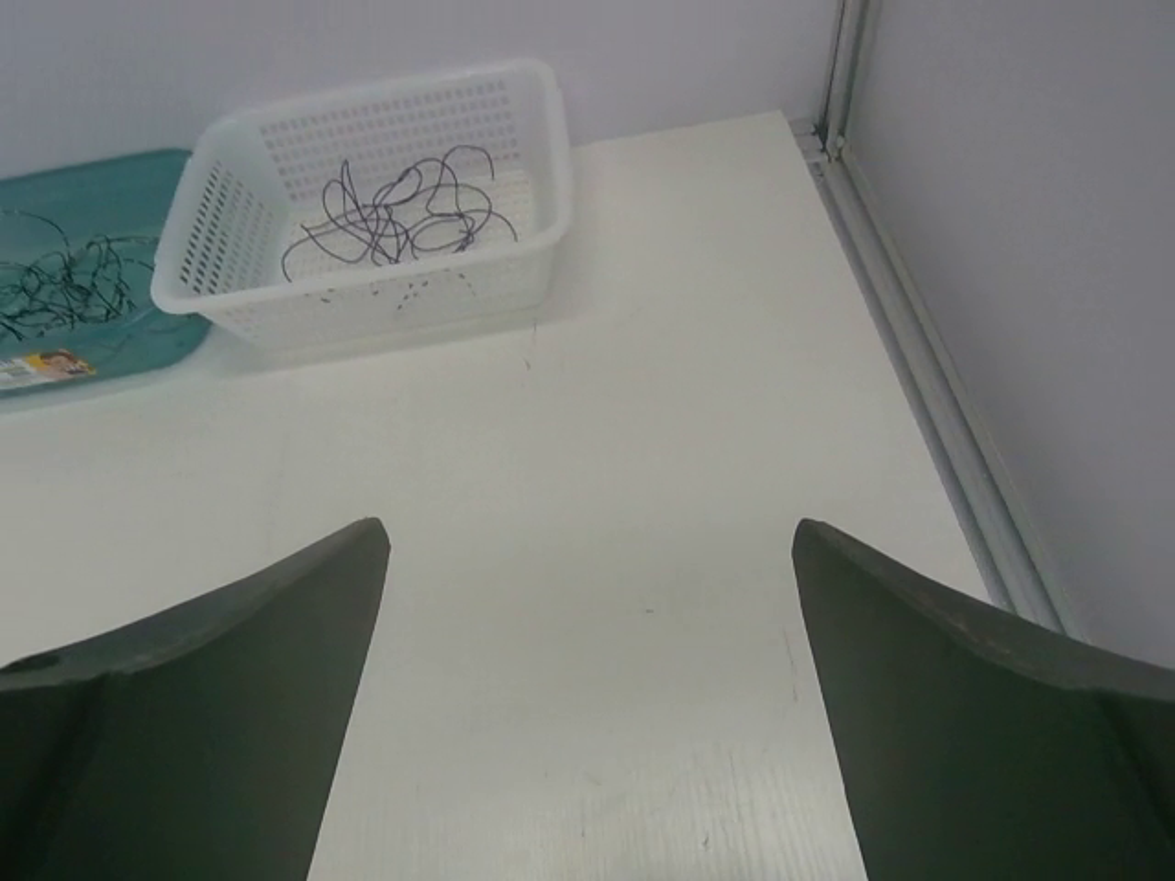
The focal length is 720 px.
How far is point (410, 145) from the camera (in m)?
0.747
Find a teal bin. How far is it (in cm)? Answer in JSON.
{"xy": [83, 224], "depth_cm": 77.3}
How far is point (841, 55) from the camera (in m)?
0.733
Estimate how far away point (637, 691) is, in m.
0.472
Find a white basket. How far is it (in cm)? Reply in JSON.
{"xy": [259, 169], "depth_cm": 73.4}
